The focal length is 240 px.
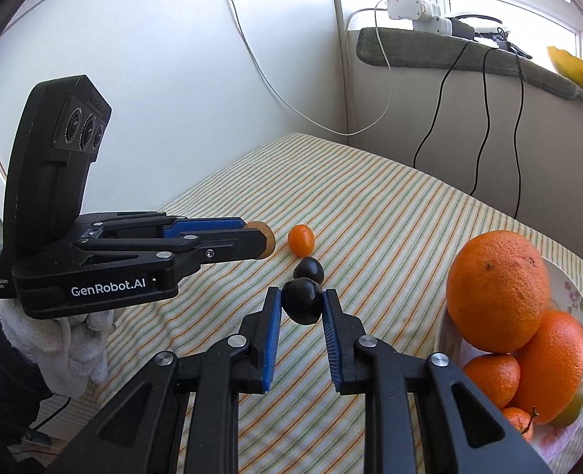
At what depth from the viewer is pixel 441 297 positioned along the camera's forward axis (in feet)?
0.525

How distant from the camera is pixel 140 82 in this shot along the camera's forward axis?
213mm

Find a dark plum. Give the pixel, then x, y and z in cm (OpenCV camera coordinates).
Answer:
(302, 300), at (0.5, 2.9, 10.8)

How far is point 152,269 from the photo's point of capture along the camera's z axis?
0.259ft

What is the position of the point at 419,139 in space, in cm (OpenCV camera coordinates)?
(23.9, -18.4, 37.8)

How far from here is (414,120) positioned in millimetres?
364

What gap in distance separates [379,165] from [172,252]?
0.281 metres

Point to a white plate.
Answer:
(577, 293)

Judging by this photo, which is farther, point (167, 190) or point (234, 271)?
point (167, 190)

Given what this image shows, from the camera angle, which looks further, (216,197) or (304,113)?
(304,113)

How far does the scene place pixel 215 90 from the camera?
0.292m

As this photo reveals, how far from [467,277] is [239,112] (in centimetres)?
36.7

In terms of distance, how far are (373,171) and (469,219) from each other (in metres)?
0.136

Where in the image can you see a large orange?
(495,289)

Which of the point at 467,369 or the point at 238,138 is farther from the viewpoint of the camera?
the point at 238,138

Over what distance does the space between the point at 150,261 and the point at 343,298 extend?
14.3 cm

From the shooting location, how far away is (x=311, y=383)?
13.6 cm

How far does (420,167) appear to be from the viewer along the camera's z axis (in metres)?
0.413

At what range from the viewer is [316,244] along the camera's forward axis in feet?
0.735

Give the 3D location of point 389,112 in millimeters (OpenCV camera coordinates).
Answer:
(192, -245, 398)
